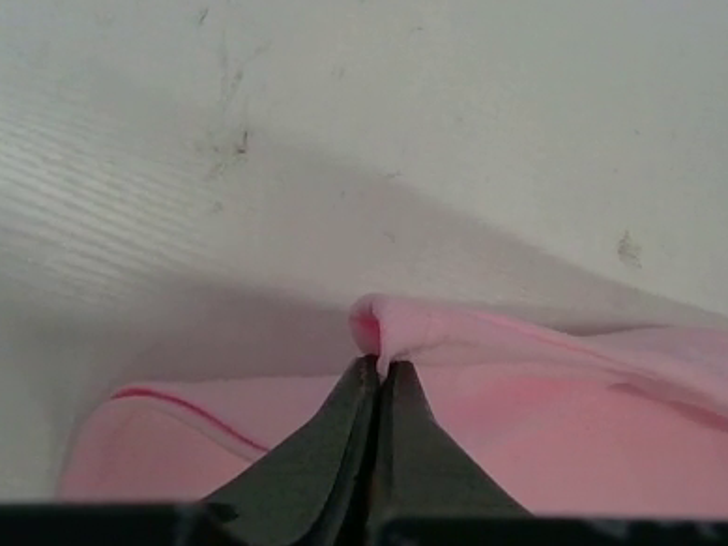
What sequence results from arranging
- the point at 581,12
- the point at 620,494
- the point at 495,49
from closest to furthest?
the point at 495,49, the point at 581,12, the point at 620,494

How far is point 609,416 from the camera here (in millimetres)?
340

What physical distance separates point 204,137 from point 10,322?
0.274ft

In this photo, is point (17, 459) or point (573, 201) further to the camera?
point (573, 201)

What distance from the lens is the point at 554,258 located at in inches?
12.65

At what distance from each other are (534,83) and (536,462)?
0.166 metres

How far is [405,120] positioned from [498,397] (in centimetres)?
12.2

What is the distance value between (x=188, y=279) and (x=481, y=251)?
0.121m

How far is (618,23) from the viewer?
1.097 ft

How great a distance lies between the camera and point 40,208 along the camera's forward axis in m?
0.228

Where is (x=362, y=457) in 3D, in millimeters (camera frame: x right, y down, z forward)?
(0, 24, 95)

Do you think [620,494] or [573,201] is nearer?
[573,201]

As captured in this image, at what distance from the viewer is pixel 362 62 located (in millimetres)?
276

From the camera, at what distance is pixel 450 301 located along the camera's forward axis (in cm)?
29.7

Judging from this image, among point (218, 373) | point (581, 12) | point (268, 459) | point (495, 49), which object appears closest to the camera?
point (268, 459)

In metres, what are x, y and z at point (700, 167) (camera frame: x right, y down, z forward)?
(0.172, -0.054, 0.364)

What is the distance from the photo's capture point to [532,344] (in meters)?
0.301

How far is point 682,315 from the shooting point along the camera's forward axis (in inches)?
14.24

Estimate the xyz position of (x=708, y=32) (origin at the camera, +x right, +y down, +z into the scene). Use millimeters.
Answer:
(175, -122, 364)

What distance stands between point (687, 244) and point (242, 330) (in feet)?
0.764

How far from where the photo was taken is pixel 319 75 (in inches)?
10.55

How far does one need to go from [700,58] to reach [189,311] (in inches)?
11.06

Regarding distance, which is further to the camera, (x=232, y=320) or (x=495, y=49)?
(x=495, y=49)
